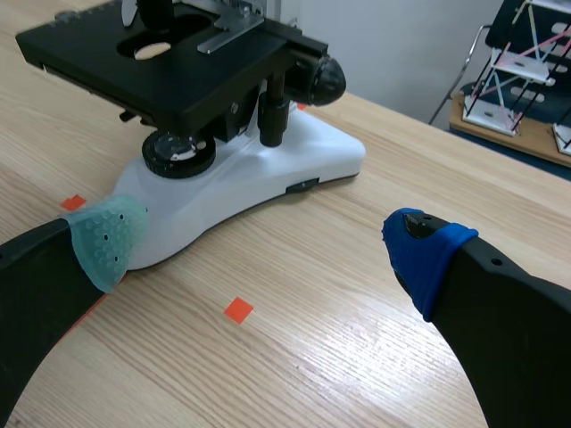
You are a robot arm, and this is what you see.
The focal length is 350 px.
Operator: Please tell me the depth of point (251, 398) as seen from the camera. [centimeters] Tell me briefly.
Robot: The distance between the lens and point (251, 398) is 27.2 cm.
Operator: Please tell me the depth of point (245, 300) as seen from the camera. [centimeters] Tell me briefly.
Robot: The distance between the lens and point (245, 300) is 32.2 cm.
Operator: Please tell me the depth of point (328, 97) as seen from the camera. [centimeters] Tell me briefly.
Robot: The distance between the lens and point (328, 97) is 33.4 cm.
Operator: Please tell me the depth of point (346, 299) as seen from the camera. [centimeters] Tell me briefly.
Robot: The distance between the lens and point (346, 299) is 33.6 cm.
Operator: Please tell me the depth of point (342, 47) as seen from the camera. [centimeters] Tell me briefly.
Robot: The distance between the lens and point (342, 47) is 126.8 cm.
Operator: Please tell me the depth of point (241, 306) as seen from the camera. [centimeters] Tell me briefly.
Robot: The distance between the lens and point (241, 306) is 31.8 cm.
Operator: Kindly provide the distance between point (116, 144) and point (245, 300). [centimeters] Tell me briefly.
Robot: The actual distance between point (116, 144) and point (245, 300) is close to 26.4 cm.
